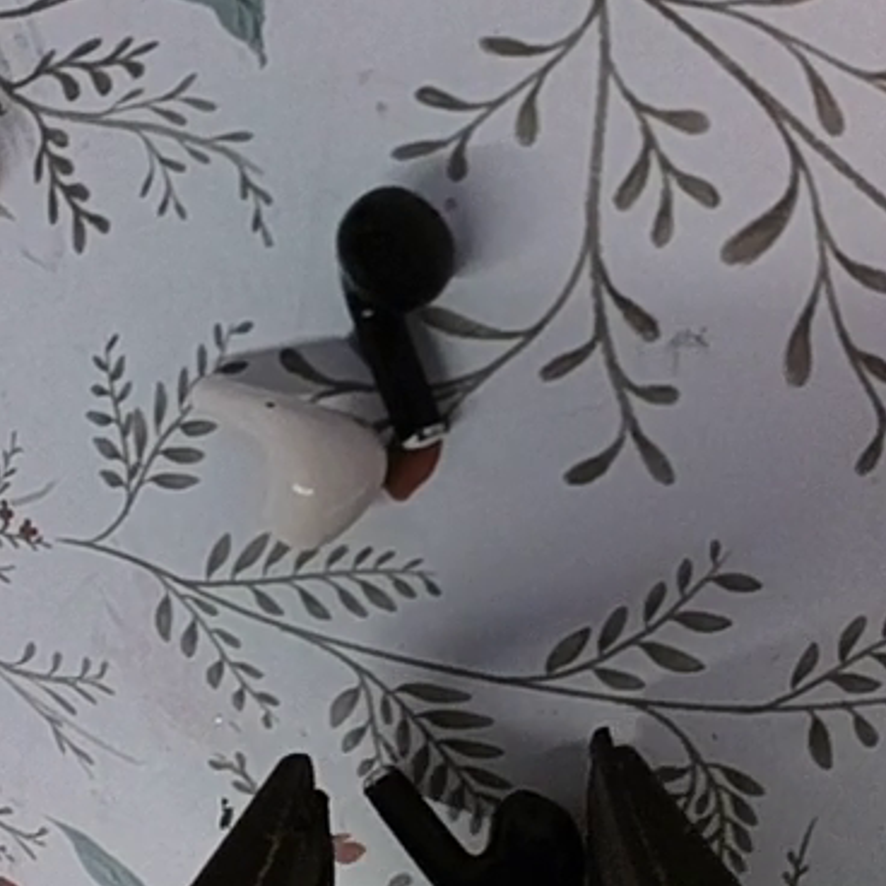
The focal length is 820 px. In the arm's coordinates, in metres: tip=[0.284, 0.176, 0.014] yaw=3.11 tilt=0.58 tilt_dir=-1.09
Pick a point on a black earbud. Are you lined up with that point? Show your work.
Black earbud: at (492, 863)
Where the gripper would land: (476, 759)
Gap right in the picture ≈ 0.003 m
Gap up in the picture ≈ -0.014 m
Picture right, in the arm's axes = (cos(yaw), sin(yaw)) = (cos(3.11), sin(3.11)) = (-1.000, 0.032)
Picture up, in the arm's axes = (-sin(yaw), cos(yaw)) = (-0.032, -1.000)
Move = gap right × picture right + gap up × picture up = 0.003 × (-1.000, 0.032) + (-0.014) × (-0.032, -1.000) = (-0.003, 0.014) m
Goal = tip + move = (0.284, 0.176) + (-0.003, 0.014) = (0.281, 0.190) m
Distance to move = √((-0.003)² + 0.014²) = 0.014 m
Lined up (within 0.02 m)? 0.014 < 0.02, so yes
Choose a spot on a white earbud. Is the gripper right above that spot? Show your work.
White earbud: at (297, 463)
Where the gripper would land: (476, 759)
Gap right in the picture ≈ -0.016 m
Gap up in the picture ≈ 0.042 m
Picture right, in the arm's axes = (cos(yaw), sin(yaw)) = (cos(3.11), sin(3.11)) = (-1.000, 0.032)
Picture up, in the arm's axes = (-sin(yaw), cos(yaw)) = (-0.032, -1.000)
Move = gap right × picture right + gap up × picture up = -0.016 × (-1.000, 0.032) + 0.042 × (-0.032, -1.000) = (0.015, -0.043) m
Goal = tip + move = (0.284, 0.176) + (0.015, -0.043) = (0.299, 0.133) m
Distance to move = √(0.015² + (-0.043)²) = 0.046 m
Lined up (within 0.02 m)? 0.046 ≥ 0.02, so no
